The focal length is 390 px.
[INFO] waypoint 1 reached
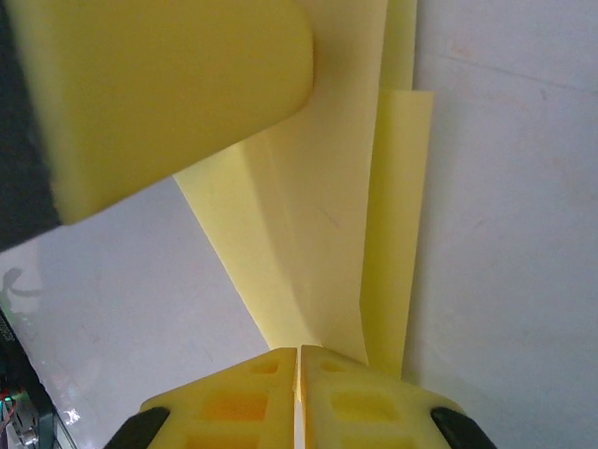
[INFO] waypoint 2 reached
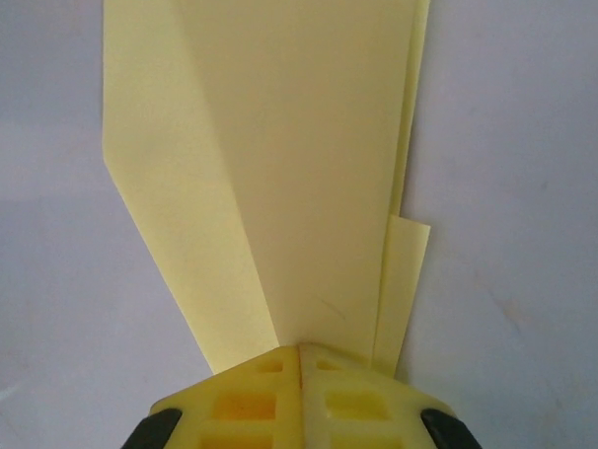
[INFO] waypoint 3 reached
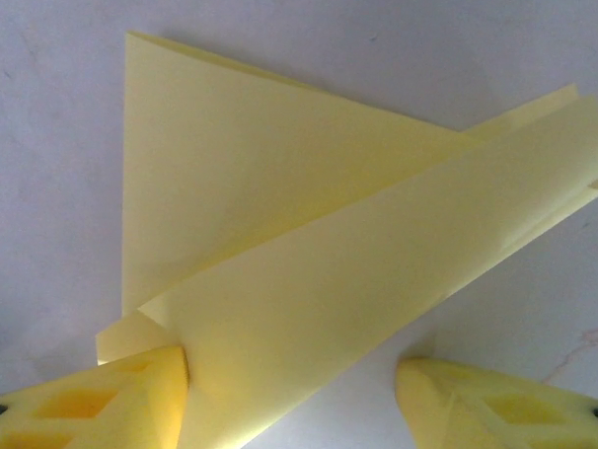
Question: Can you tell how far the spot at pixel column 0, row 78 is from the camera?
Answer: 3.1 inches.

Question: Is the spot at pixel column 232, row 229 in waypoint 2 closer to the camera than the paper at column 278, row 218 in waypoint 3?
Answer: No.

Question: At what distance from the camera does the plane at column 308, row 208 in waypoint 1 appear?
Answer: 3.5 inches.

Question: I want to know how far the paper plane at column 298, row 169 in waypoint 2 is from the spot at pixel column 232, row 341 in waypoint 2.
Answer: 2.1 inches.

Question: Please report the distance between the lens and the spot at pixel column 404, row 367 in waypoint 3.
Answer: 3.3 inches.

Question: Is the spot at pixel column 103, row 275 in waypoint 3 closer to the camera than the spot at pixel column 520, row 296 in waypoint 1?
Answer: No.

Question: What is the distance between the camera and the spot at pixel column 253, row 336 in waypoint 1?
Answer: 4.4 inches.

